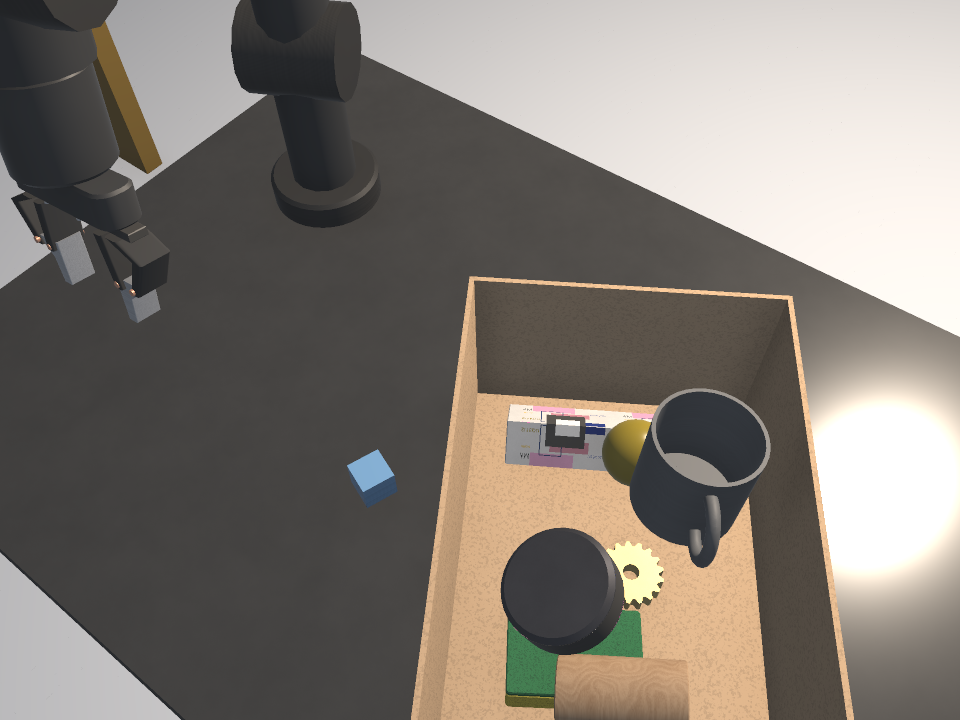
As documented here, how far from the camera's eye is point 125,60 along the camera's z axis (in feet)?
7.331

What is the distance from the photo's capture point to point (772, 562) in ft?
2.285

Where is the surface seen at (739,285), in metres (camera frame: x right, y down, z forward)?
(0.275, -0.079, 0.934)

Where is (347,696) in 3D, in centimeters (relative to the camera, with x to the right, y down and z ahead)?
(-10.4, 26.5, 69.5)

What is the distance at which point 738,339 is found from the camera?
75.1cm

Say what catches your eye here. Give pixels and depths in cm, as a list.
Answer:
- mug (705, 452): 69.7 cm
- gear (643, 572): 73.2 cm

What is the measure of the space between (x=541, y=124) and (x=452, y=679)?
5.237 feet

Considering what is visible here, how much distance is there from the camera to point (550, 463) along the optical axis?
775 mm

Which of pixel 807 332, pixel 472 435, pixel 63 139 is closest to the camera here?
pixel 63 139

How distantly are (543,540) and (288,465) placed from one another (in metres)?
0.285

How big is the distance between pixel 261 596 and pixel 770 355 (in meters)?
0.476

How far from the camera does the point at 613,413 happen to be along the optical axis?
2.621 ft

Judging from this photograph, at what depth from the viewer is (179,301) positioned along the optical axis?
93.3cm

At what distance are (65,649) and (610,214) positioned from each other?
1.064m

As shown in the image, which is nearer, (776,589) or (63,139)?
(63,139)

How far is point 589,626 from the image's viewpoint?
0.599 meters

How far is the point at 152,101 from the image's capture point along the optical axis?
7.013 ft

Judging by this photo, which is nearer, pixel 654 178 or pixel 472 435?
pixel 472 435
